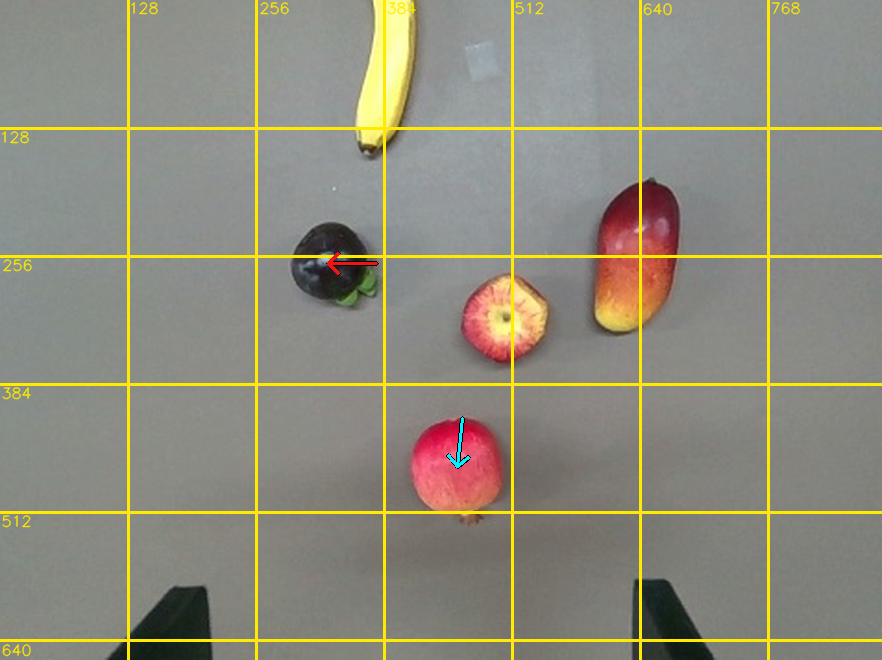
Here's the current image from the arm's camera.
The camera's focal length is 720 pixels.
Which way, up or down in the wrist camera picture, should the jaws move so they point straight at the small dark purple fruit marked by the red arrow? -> up
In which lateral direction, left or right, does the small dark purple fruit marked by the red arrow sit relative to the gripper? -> left
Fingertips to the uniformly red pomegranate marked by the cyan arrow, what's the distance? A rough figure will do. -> 404 mm
